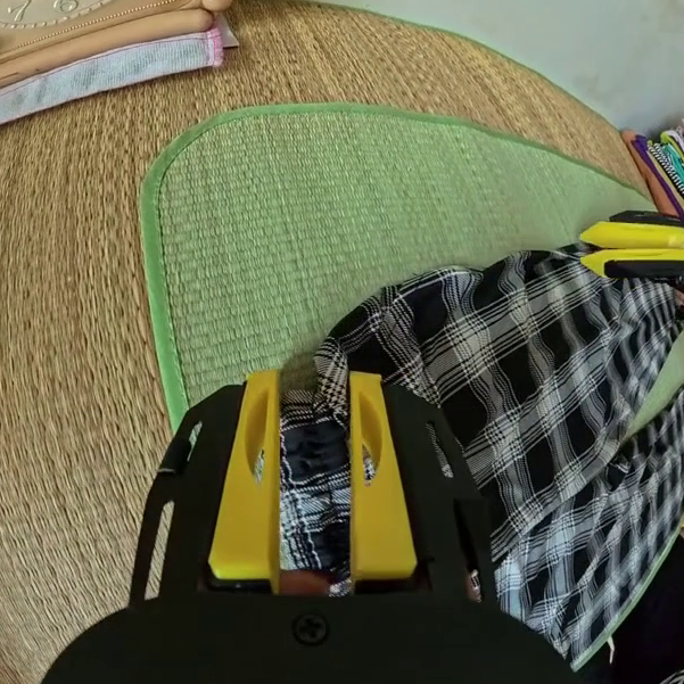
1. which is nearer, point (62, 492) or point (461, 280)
point (62, 492)
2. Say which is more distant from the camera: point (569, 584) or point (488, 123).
point (488, 123)
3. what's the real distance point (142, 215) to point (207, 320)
9.3 cm
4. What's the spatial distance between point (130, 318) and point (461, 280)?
23.8 cm
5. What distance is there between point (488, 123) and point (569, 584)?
52.0 cm
